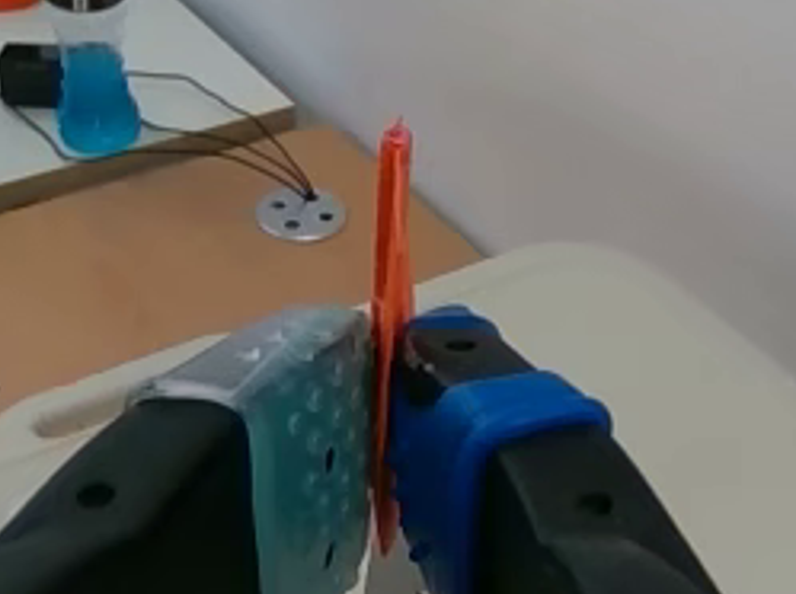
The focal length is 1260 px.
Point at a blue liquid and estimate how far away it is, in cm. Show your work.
Pixel: (97, 113)
Edge pixels: (99, 46), (99, 154)
Size in the image = 154 - 46 = 108 px
True size ~ 9.2 cm
Distance = focal length * true size / size in the image = 1260 * 9.2 / 108 = 107.3 cm
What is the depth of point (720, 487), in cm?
55.0
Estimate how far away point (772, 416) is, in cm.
58.8
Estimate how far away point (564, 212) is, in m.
0.93
